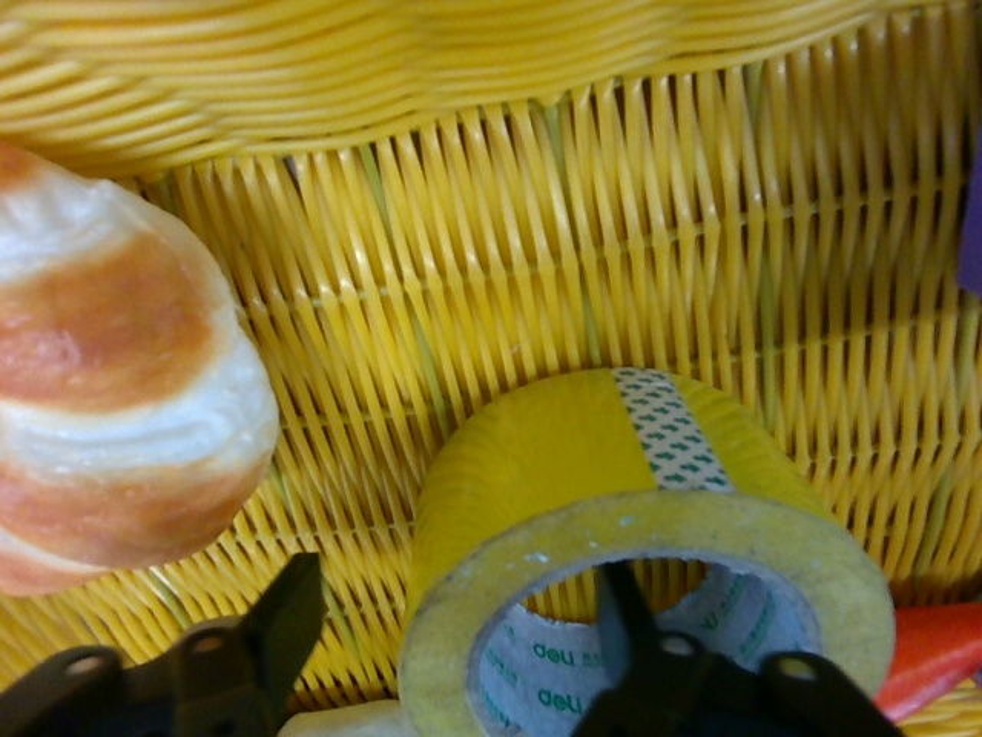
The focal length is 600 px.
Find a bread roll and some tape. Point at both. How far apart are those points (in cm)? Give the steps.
Bread roll: at (109, 415), depth ~ 10.1 cm
Tape: at (614, 461), depth ~ 12.0 cm
Gap across the image ~ 9.1 cm
Depth gap = 12.0 - 10.1 = 1.9 cm
Straight-line distance = sqrt(gap across the image**2 + depth gap**2) = sqrt(9.1**2 + 1.9**2) = 9.3 cm
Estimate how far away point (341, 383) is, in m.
0.151
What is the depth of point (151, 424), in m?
0.105
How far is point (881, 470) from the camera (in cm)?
16.5
